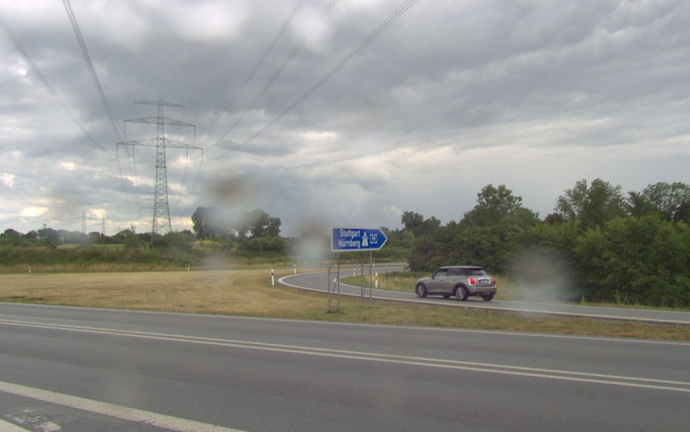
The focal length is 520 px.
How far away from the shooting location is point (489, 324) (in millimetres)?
12366

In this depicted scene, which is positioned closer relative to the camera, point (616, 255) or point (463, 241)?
point (616, 255)

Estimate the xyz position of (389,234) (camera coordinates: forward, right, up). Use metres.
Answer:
(17.41, 1.48, -0.60)

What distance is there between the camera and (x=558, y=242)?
129 feet

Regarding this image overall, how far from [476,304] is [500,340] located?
32.8ft

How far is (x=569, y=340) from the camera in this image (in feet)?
31.1

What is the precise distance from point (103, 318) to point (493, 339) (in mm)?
10855

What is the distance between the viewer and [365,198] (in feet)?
55.1

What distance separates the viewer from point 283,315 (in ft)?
51.2

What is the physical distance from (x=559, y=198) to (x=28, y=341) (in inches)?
2878

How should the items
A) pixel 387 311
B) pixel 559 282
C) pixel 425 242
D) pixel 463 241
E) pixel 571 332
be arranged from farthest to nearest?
pixel 425 242
pixel 463 241
pixel 559 282
pixel 387 311
pixel 571 332

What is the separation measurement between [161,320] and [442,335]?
7970 millimetres

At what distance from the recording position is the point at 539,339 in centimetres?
967

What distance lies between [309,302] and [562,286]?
25005 mm

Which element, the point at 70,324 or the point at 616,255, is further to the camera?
the point at 616,255

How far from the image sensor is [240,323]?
1295cm

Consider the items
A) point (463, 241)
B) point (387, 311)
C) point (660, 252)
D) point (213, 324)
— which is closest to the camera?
point (213, 324)

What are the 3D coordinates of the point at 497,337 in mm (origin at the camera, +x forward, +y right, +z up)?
(9959, 2984, -2304)

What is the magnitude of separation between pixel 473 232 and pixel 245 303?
51.0 meters

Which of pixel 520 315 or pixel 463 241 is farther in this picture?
pixel 463 241

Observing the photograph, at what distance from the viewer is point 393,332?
10.9 metres

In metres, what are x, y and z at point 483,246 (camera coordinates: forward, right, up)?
(65.72, 17.62, -3.70)

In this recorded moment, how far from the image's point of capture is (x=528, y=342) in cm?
930
